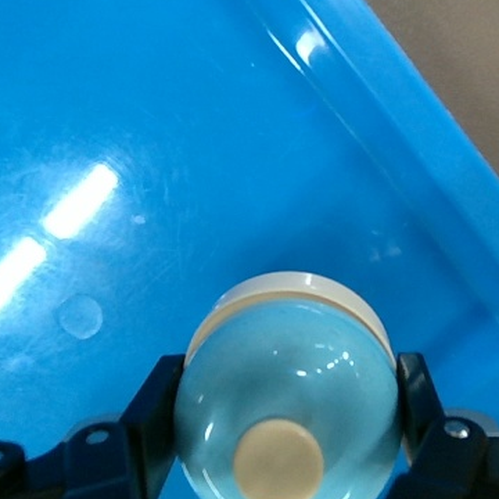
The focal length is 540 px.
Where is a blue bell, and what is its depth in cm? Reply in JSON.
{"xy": [290, 394], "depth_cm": 12.2}
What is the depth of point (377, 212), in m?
0.183
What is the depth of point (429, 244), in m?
0.185
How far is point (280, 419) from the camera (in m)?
0.119
